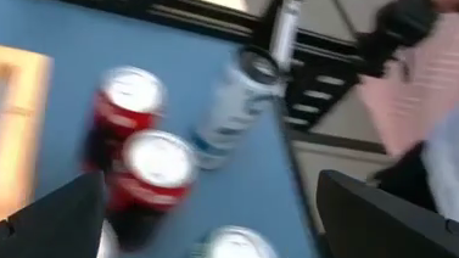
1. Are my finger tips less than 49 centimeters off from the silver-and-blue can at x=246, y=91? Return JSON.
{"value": true}
